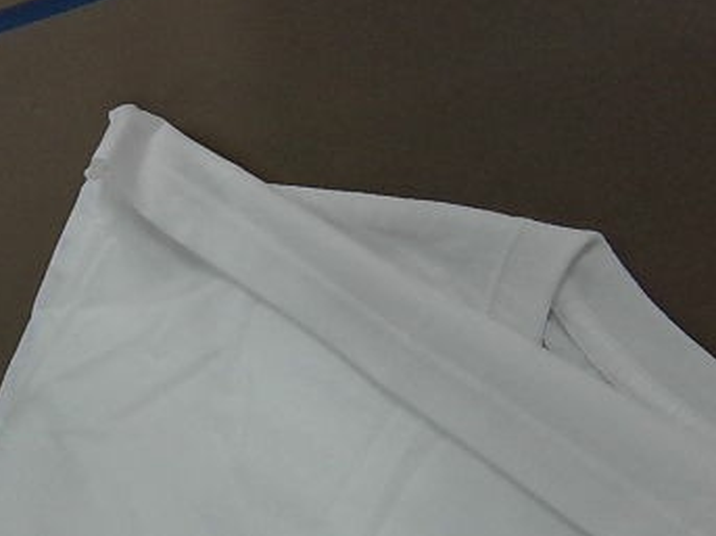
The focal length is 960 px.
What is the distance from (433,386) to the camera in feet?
1.153

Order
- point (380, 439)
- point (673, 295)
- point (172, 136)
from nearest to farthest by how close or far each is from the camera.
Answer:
point (673, 295)
point (380, 439)
point (172, 136)

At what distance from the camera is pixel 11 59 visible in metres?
0.419

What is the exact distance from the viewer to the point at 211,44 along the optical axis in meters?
0.389

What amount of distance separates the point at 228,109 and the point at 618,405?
0.184 metres

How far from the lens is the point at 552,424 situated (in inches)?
13.37

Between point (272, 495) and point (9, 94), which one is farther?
point (9, 94)

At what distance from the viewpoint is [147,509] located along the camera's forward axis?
382 millimetres

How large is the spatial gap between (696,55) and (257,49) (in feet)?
0.516

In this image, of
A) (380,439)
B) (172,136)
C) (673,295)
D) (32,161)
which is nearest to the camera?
(673,295)

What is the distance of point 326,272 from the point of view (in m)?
0.364

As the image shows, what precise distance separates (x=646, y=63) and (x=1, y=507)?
311mm

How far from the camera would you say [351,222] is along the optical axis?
1.190ft

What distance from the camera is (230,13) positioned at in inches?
15.22

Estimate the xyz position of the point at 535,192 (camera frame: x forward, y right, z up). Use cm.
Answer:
(34.7, 6.1, 2.6)

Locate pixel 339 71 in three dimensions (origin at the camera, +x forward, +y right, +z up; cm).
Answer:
(37.1, -0.8, 7.4)

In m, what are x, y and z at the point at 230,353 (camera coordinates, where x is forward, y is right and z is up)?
(0.376, -0.050, -0.034)

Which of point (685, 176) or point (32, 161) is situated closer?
point (685, 176)

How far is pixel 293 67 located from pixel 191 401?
13.7 cm

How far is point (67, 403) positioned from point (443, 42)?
0.209 meters

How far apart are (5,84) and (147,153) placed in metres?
0.086

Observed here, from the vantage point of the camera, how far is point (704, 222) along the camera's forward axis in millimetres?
331

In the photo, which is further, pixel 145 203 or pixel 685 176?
pixel 145 203
